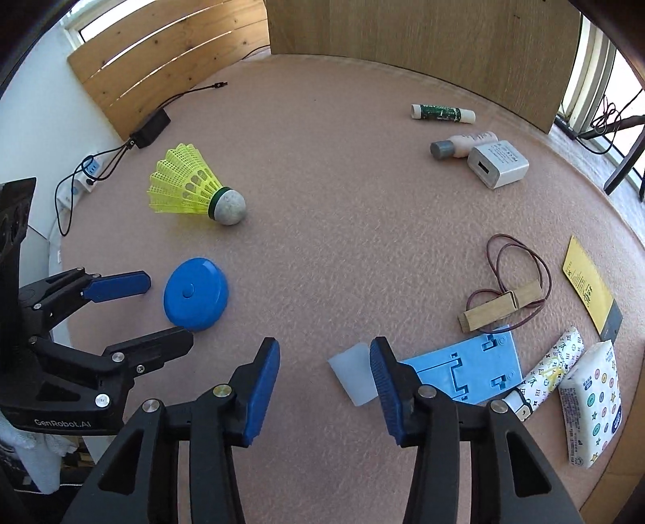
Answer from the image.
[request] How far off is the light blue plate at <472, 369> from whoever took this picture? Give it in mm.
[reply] Roughly 111mm from the viewpoint.
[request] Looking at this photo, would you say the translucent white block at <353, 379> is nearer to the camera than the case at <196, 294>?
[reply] yes
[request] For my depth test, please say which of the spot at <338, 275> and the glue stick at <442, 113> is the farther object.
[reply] The glue stick at <442, 113> lies farther out.
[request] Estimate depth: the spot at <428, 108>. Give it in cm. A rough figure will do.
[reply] 19cm from the camera.
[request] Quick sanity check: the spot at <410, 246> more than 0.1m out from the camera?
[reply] yes
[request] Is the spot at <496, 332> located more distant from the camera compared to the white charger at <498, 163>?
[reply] no
